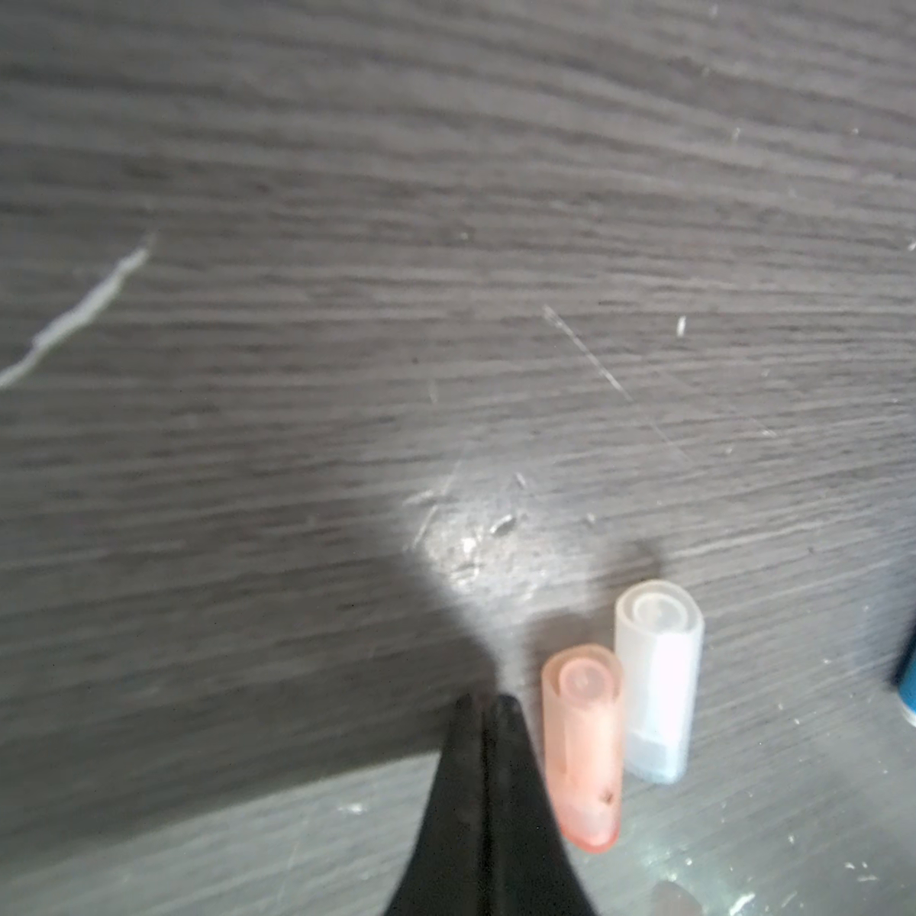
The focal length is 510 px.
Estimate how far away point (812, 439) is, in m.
0.11
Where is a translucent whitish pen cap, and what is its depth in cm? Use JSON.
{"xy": [659, 618], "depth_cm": 9.4}
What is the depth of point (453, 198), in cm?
6.5
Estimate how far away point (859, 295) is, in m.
0.10
